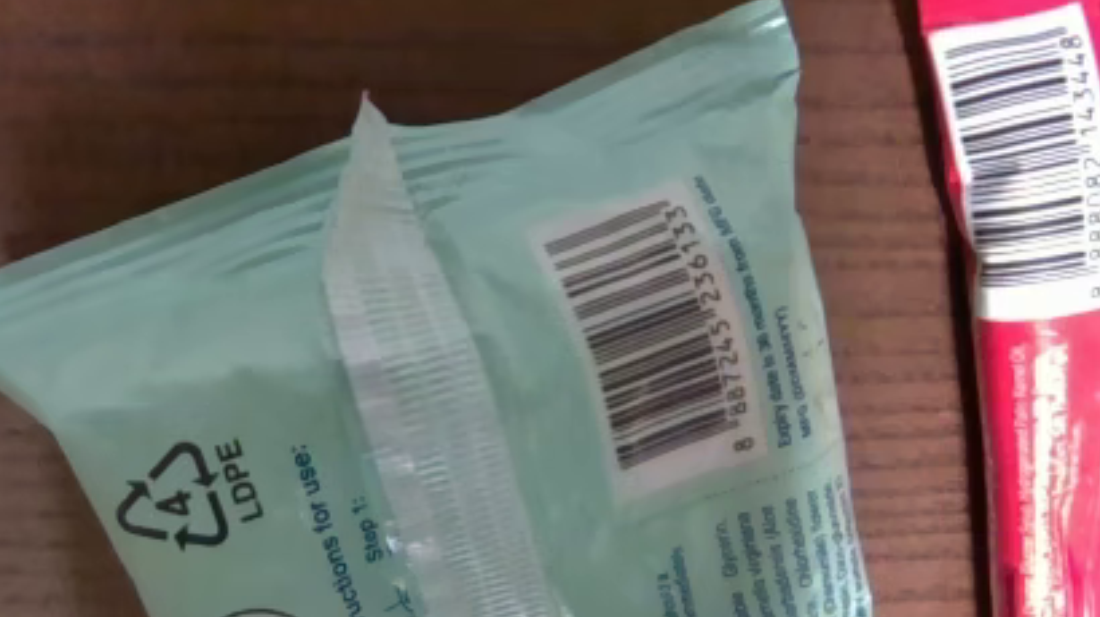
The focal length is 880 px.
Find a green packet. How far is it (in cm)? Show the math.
Pixel: (427, 387)
Edges: (148, 607), (839, 420)
Span in pixels = √((839 - 148)² + (607 - 420)²) = 716 px
Actual span ≈ 7.2 cm
Distance from the camera = focal length × actual span / span in pixels = 880 × 7.2 / 716 = 8.8 cm
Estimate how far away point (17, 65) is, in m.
0.09
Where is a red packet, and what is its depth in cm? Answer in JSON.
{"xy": [1077, 89], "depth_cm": 9.2}
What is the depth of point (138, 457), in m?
0.08
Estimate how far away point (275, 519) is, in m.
0.08
